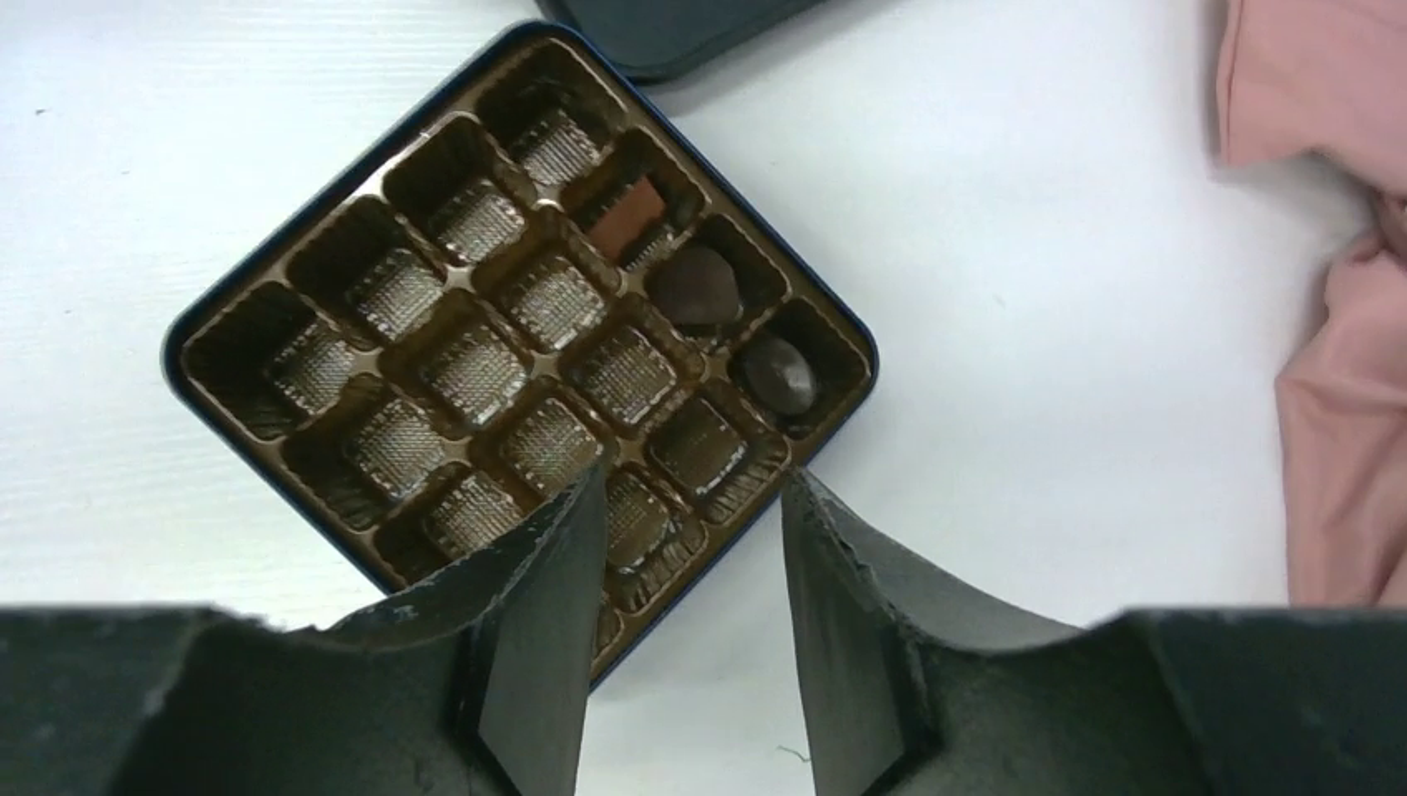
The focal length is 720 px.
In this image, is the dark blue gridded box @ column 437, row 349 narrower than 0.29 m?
Yes
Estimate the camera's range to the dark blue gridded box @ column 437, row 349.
About 0.276 m
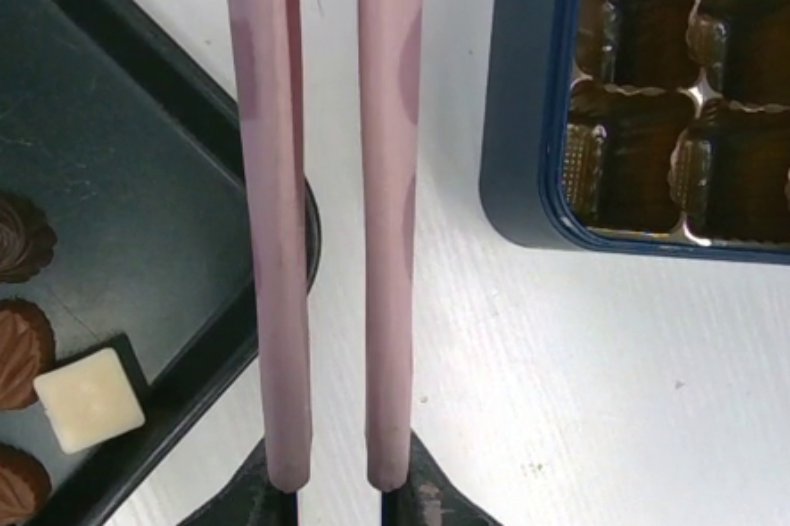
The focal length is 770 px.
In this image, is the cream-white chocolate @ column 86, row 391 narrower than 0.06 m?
Yes
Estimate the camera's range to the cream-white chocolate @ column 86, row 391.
About 0.241 m
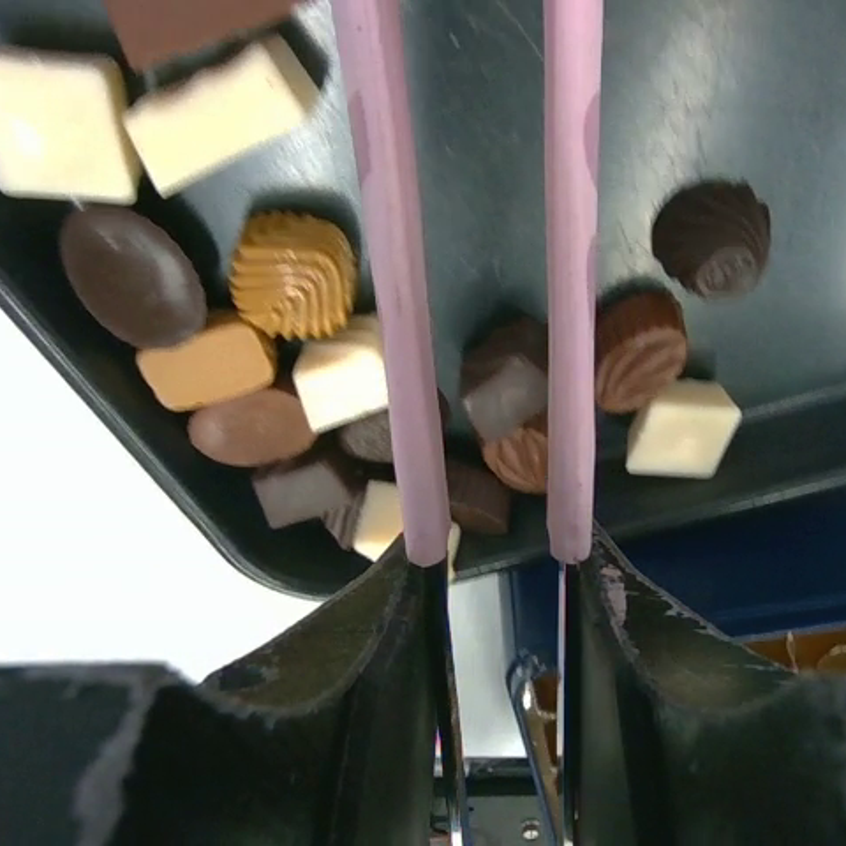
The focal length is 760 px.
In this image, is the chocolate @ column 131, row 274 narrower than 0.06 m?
Yes
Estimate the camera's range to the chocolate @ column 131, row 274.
About 0.170 m
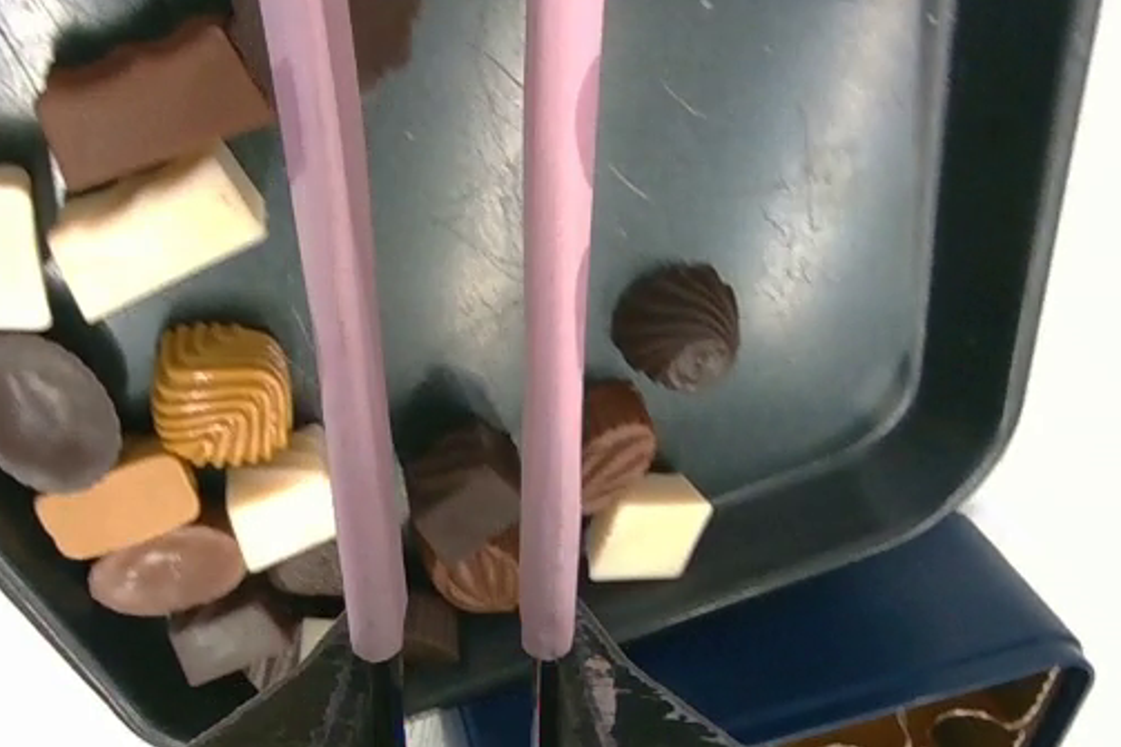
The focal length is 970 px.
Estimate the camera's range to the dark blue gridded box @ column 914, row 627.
About 0.269 m
